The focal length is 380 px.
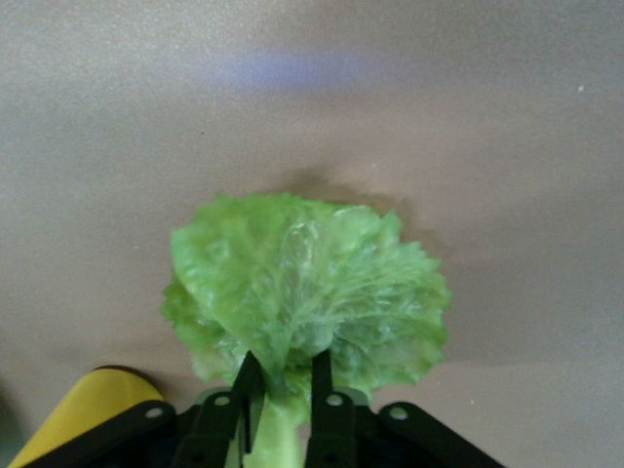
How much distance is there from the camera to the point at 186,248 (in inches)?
4.71

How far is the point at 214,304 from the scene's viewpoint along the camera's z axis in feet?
0.40

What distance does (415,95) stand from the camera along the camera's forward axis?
110 mm

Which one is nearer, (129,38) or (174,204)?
(129,38)

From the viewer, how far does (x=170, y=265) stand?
150 mm

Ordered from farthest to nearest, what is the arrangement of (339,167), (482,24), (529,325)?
(529,325) > (339,167) > (482,24)

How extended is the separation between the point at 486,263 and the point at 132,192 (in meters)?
0.13

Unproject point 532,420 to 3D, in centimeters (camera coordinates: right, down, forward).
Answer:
(9.9, 8.4, 17.0)

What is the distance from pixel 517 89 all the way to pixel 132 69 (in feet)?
0.38

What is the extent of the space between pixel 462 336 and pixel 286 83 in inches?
4.57

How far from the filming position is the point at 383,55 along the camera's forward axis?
0.11 metres

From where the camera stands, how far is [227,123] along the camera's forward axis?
0.394 feet

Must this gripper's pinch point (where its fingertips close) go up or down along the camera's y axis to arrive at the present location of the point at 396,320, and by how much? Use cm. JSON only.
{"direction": "up", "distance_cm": 3.0}

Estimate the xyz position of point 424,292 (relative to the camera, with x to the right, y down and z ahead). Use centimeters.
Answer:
(3.8, 2.0, 12.9)

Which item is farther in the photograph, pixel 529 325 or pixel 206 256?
pixel 529 325

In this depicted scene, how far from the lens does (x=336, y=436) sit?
9.4 cm

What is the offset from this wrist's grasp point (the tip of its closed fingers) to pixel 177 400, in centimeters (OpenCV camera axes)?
(-5.8, 2.4, 2.6)

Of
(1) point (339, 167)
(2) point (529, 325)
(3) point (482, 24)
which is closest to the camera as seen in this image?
(3) point (482, 24)

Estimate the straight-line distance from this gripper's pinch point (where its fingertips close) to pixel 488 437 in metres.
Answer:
0.10

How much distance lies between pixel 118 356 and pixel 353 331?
0.12 metres

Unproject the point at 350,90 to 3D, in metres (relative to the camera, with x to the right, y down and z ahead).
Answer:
(0.011, -0.043, 0.111)

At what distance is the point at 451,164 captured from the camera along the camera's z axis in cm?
11.8

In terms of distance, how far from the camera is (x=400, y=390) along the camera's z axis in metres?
0.17

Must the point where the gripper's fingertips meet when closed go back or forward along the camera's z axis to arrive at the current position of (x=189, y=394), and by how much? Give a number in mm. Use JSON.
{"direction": "forward", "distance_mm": 23}

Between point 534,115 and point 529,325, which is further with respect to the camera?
point 529,325

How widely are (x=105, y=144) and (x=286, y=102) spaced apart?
65 millimetres

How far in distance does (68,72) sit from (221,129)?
51mm
